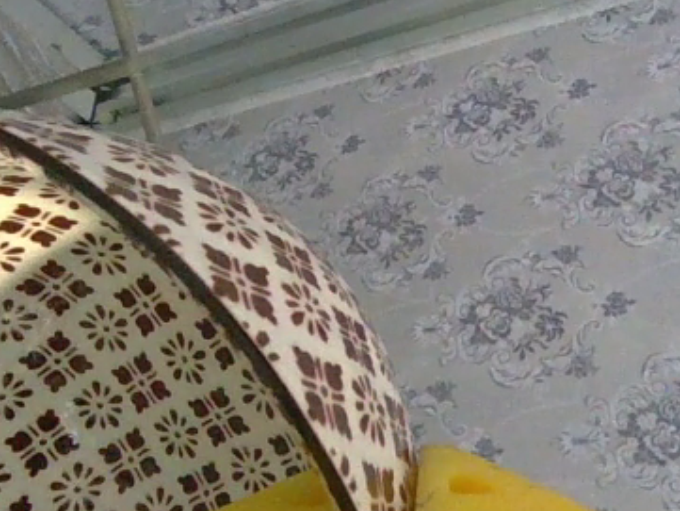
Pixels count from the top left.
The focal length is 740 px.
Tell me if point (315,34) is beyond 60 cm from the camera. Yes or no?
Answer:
no
